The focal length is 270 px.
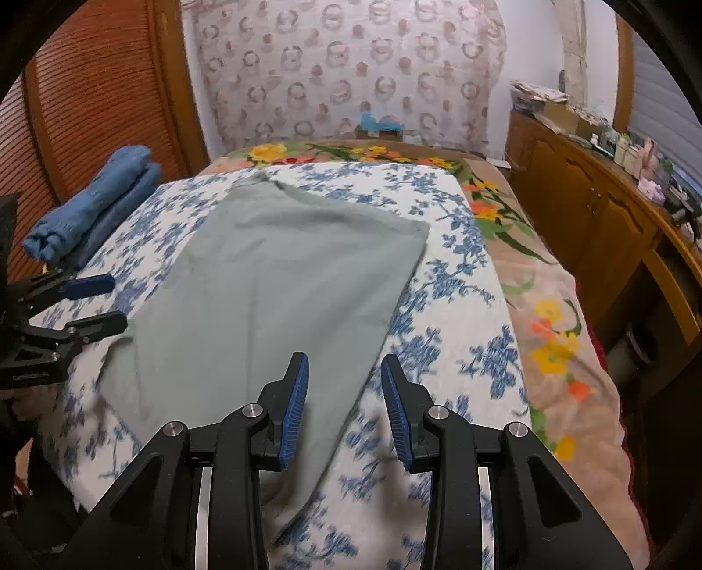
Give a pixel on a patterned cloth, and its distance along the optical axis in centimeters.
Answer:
(351, 66), 141.9 centimeters

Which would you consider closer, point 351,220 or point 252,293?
point 252,293

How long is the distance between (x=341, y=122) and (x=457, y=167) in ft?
3.784

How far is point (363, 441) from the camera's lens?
132mm

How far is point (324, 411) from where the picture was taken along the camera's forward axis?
5.48 inches

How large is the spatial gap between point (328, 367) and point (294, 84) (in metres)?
2.126

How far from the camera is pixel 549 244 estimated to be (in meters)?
1.198

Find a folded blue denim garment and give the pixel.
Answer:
[92, 202]

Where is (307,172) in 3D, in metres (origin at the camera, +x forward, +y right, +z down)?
(0.360, -0.052, -0.170)

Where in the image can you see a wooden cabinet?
[592, 206]

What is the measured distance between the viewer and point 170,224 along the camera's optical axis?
0.306 m

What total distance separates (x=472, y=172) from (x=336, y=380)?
116.9 centimetres

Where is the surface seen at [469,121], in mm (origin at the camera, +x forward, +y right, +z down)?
(1524, 912, -1227)

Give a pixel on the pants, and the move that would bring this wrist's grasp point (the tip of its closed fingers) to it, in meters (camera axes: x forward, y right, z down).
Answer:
(272, 285), offset (0.075, -0.056, -0.041)

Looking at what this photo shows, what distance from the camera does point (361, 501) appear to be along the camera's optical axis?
108 mm

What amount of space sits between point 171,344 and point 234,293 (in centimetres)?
6.6

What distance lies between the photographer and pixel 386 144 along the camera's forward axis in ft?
4.092

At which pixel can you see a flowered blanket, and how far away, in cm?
(562, 351), 39.3 cm

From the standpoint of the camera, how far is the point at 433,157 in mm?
1118

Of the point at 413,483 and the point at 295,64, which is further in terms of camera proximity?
the point at 295,64

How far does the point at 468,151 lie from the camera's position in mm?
1699

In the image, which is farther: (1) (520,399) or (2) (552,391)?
(2) (552,391)
